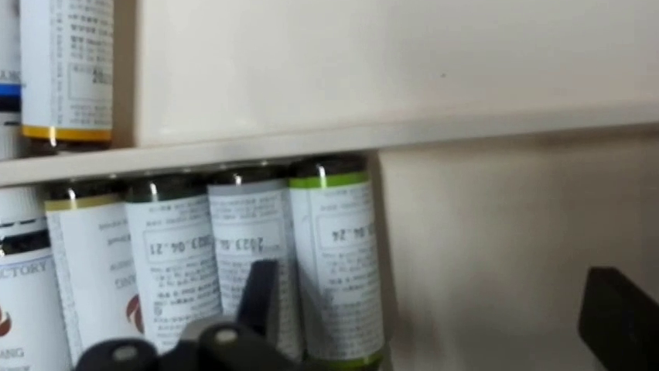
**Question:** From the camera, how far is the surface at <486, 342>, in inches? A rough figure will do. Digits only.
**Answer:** 7

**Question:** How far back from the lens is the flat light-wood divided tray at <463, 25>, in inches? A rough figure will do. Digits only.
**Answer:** 7

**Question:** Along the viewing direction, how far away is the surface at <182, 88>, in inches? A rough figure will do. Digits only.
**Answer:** 7

